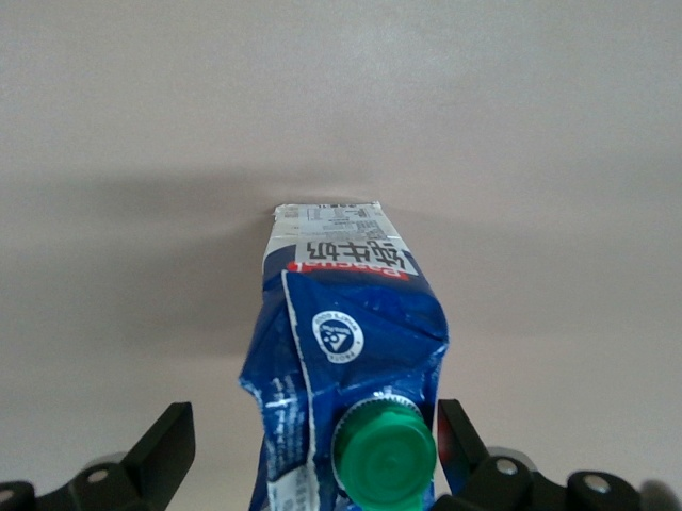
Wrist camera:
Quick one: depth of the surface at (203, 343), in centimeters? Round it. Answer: 32 cm.
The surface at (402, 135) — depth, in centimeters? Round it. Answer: 28 cm.
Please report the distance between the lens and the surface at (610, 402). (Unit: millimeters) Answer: 373 mm.
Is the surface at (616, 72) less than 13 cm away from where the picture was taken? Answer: No.
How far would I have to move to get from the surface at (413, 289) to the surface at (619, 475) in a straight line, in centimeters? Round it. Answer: 41 cm.
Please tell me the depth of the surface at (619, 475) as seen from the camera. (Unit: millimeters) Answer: 402 mm.
